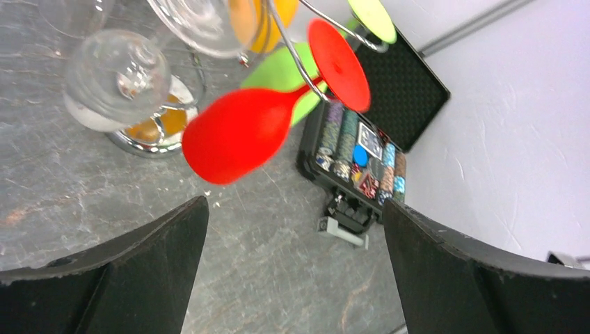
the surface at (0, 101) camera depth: 35.1cm
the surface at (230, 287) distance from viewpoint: 47.8cm
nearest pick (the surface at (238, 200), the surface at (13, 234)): the surface at (13, 234)
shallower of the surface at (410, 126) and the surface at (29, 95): the surface at (29, 95)
